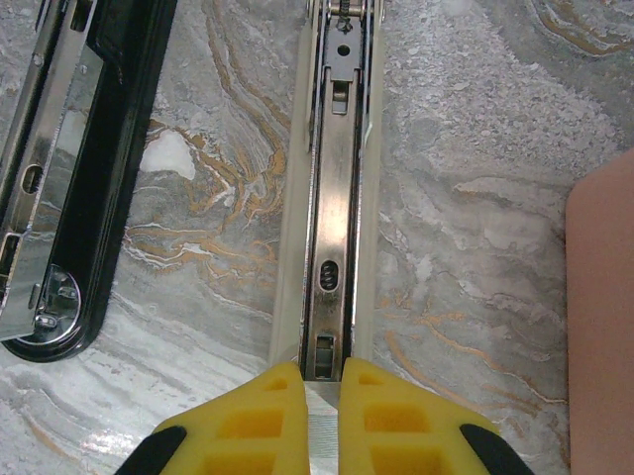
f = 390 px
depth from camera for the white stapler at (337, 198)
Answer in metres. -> approx. 0.114 metres
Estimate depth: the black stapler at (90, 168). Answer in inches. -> approx. 5.3 inches
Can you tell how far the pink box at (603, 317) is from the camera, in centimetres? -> approx. 11.5 centimetres
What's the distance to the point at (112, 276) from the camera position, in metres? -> approx. 0.143 metres
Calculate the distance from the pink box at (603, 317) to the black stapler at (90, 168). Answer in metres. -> approx. 0.174 metres
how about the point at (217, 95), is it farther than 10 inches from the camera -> nope
